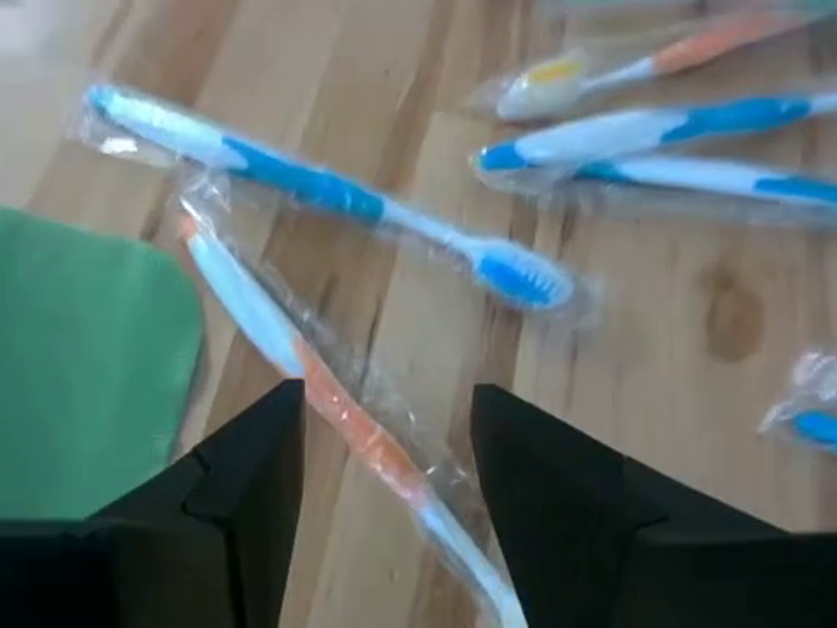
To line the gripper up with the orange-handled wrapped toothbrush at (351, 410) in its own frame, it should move 0.005 m left and 0.038 m down.
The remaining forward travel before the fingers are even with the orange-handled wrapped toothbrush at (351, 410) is 0.073 m.
